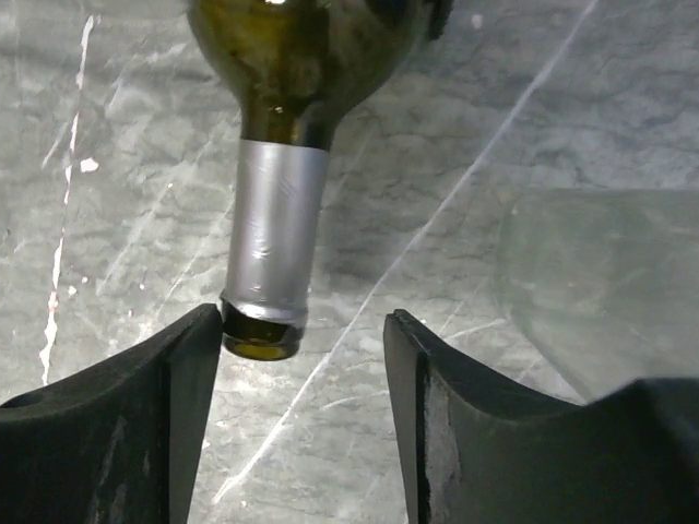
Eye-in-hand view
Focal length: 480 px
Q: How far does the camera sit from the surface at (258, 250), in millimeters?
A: 144
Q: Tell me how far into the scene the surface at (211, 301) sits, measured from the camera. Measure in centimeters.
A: 21.6
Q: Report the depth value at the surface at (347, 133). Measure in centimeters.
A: 20.0
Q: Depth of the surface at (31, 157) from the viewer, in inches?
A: 8.2
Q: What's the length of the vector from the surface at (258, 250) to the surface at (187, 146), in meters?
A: 0.088
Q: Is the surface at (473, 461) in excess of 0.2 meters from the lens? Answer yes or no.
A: No.
